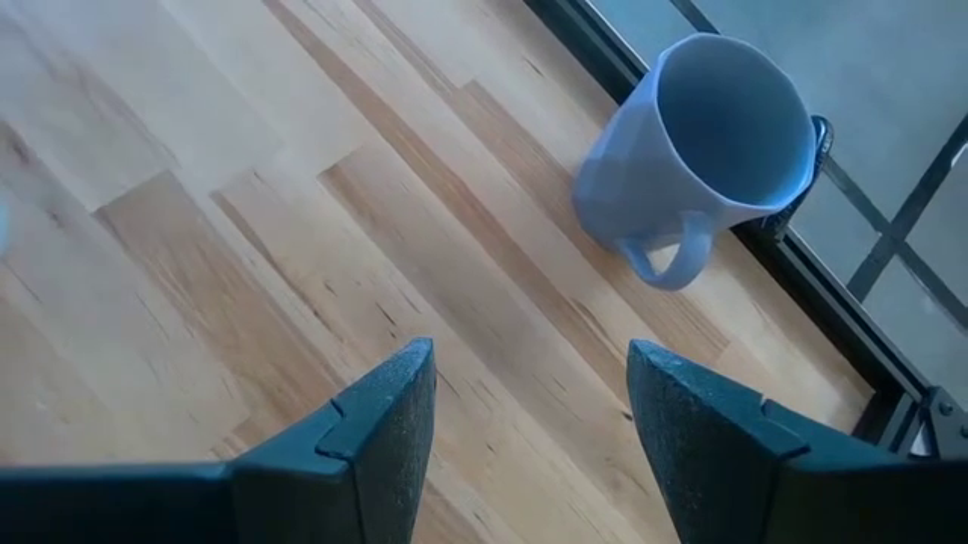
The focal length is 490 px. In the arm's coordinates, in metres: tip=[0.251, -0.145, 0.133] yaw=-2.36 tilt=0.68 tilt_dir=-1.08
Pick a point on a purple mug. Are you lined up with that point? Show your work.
Purple mug: pixel (705, 151)
Spot straight below the gripper: (444, 392)
Error right in the image ≈ 0.134 m
Error up in the image ≈ 0.129 m
Image right, in the arm's axes = (cos(yaw), sin(yaw)) = (cos(-2.36), sin(-2.36)) = (-0.710, -0.704)
Image up, in the arm's axes = (-sin(yaw), cos(yaw)) = (0.704, -0.710)
Move = error right * image right + error up * image up = 0.134 * (-0.710, -0.704) + 0.129 * (0.704, -0.710) = (-0.004, -0.186) m
Goal = tip + move = (0.251, -0.145) + (-0.004, -0.186) = (0.247, -0.331) m
Length of the move = sqrt((-0.004)^2 + (-0.186)^2) = 0.186 m
Lined up (within 0.02 m)? 0.186 >= 0.02, so no
